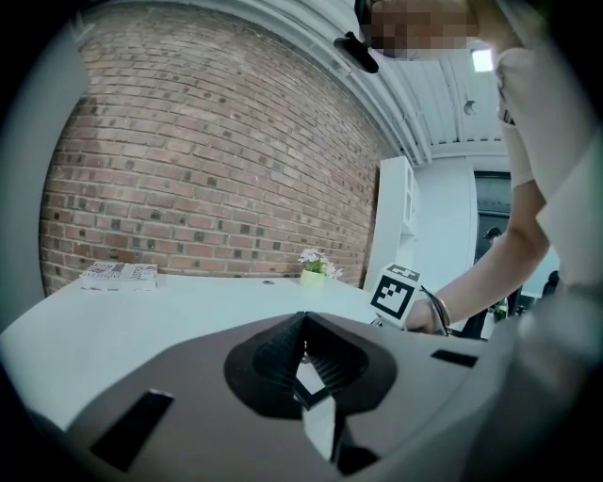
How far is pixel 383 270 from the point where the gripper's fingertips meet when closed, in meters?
0.15

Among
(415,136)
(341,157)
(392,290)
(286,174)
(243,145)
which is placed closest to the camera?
(392,290)

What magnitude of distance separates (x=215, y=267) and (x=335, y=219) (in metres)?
0.81

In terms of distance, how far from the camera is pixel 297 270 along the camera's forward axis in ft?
2.77

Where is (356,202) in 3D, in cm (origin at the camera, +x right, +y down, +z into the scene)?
(47.2, -32.6, 113.4)

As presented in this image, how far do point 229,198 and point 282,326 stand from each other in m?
0.63

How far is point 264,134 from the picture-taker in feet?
2.02

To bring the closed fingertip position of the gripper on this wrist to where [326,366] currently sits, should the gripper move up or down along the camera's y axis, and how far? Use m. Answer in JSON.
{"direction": "down", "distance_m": 0.029}

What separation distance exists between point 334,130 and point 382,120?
3.610 ft

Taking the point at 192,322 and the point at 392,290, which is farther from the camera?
the point at 192,322

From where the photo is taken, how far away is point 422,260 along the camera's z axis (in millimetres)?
1573

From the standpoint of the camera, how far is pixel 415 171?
1.80 meters

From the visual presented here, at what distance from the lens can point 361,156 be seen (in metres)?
1.13

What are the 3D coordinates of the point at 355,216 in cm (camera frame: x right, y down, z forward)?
(46.5, -21.4, 114.9)

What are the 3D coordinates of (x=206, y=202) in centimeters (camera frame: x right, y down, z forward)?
(-39.3, -16.1, 52.1)

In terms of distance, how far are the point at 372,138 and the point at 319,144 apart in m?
0.90

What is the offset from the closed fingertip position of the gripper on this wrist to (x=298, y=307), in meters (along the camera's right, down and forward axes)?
(-0.017, 0.170, 0.341)

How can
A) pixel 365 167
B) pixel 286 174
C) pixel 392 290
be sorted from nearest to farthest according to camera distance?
pixel 392 290, pixel 286 174, pixel 365 167

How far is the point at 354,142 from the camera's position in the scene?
105.6 centimetres

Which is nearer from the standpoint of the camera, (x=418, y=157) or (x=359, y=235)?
(x=359, y=235)

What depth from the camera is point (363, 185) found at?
117.5 centimetres

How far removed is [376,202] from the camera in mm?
1353

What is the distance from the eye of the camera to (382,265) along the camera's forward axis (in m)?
1.14

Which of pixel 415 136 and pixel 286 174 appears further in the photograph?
pixel 415 136

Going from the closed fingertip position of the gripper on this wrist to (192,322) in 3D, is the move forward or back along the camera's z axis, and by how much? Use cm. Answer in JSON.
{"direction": "forward", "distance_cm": 14.0}

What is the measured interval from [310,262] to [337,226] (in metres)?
0.45

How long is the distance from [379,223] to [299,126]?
3.389 feet
